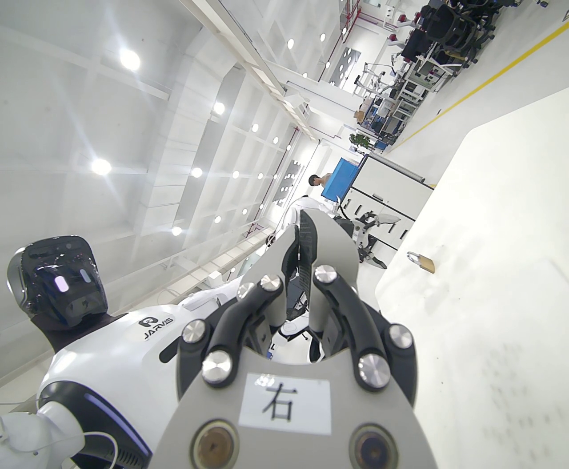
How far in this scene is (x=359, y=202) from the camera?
7.254 feet

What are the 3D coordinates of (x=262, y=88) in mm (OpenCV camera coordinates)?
(-675, -3187, 5019)

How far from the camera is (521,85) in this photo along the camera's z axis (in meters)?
1.725

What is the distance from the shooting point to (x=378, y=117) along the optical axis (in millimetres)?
5683

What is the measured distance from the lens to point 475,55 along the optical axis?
3.338 m

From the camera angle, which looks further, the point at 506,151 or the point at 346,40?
the point at 346,40

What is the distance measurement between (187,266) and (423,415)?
638.3 centimetres

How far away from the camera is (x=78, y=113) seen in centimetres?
238.1

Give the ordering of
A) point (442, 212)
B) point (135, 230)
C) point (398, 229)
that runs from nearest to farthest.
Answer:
point (442, 212)
point (398, 229)
point (135, 230)

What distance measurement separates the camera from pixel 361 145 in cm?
611.7

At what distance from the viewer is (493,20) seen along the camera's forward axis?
308.3 centimetres

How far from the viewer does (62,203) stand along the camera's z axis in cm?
270.1

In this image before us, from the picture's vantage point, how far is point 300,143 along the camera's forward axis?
699.0cm

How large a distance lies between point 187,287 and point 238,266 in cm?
191.4

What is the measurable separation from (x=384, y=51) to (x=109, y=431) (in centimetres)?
796.6

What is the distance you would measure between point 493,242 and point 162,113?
166.02 inches

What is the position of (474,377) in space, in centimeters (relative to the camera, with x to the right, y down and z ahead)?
(24.0, 20.5, 25.8)

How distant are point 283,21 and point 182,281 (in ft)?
21.445

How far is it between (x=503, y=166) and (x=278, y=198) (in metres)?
7.052

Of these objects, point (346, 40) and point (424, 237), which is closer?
point (424, 237)

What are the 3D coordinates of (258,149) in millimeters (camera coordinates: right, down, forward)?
(-903, -2049, 6048)

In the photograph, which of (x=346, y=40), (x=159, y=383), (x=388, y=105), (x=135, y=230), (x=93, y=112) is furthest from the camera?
(x=346, y=40)

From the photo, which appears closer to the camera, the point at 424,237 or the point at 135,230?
the point at 424,237
